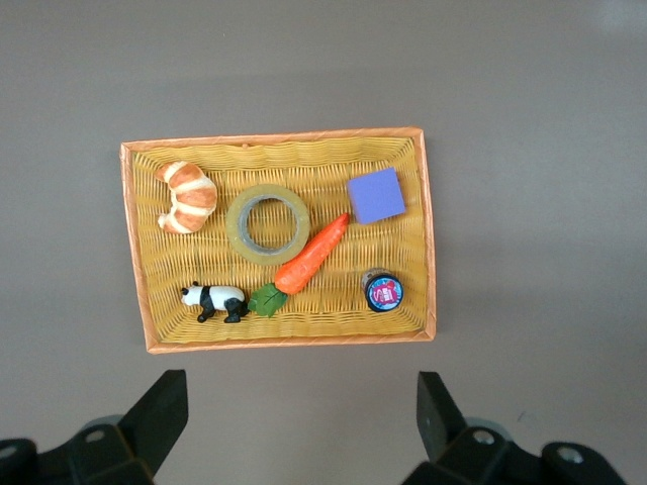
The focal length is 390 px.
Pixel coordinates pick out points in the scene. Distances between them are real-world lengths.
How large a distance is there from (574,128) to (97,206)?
0.705 meters

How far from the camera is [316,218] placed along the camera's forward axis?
1.879 feet

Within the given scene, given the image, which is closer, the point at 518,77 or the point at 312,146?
the point at 312,146

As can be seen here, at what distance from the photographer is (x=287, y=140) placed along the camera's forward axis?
1.675ft

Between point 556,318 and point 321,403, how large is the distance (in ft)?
1.246

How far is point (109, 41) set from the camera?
551 mm

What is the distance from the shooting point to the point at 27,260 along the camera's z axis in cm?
57.9

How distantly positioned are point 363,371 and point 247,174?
1.124ft

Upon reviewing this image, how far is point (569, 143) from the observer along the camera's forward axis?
565mm

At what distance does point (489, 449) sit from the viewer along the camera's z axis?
10.0cm

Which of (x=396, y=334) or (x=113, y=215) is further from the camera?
(x=113, y=215)

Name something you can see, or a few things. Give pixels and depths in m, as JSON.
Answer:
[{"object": "tape", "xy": [269, 254], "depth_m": 0.534}, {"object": "tray", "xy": [334, 170], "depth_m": 0.565}]

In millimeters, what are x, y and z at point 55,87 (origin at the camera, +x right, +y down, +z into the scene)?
(-389, -228, 556)

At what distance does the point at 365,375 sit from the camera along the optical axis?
1.962 ft

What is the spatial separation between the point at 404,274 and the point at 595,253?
29.2cm

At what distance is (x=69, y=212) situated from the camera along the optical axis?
1.878 ft

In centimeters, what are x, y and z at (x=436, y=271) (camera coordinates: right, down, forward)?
(16.3, 3.6, 58.2)
